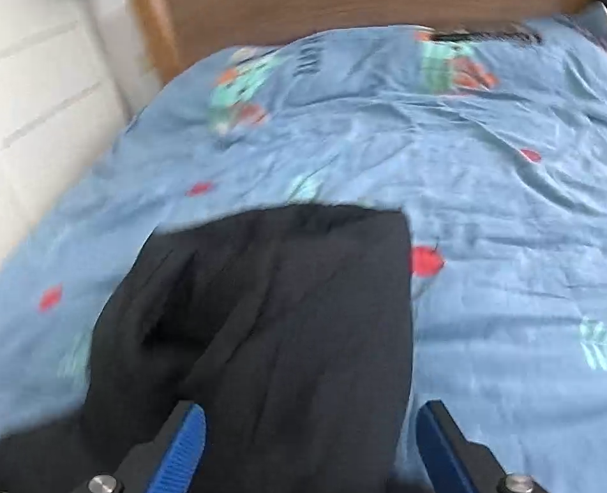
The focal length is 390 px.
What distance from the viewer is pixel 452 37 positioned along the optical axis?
820 mm

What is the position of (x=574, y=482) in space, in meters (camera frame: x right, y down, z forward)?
(0.175, 0.143, 0.173)

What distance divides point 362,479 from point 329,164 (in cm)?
47.4

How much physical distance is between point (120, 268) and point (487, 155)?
53.6cm

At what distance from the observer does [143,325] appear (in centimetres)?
26.9

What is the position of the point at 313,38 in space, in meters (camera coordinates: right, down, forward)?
(0.024, -0.592, 1.004)

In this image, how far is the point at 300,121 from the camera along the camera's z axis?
30.81 inches

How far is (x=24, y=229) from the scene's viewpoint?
1.000 meters

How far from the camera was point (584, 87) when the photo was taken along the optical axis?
63.7 centimetres

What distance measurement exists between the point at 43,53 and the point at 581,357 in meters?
1.596

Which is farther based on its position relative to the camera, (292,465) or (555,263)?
(555,263)

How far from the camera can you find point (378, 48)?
88.5 centimetres

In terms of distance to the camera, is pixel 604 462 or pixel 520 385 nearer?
pixel 604 462

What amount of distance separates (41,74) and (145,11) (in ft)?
1.387

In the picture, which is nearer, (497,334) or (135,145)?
(497,334)

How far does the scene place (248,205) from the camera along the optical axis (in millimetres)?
546

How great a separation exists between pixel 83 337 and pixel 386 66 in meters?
0.804

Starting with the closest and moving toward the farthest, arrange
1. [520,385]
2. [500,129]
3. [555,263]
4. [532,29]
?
1. [520,385]
2. [555,263]
3. [500,129]
4. [532,29]

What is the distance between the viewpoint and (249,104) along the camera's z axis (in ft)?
2.933

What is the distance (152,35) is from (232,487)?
1457 millimetres

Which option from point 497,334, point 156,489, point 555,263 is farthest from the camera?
point 555,263

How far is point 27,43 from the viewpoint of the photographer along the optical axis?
968mm

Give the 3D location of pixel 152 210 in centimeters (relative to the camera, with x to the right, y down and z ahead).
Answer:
(-25.0, -6.6, 62.3)
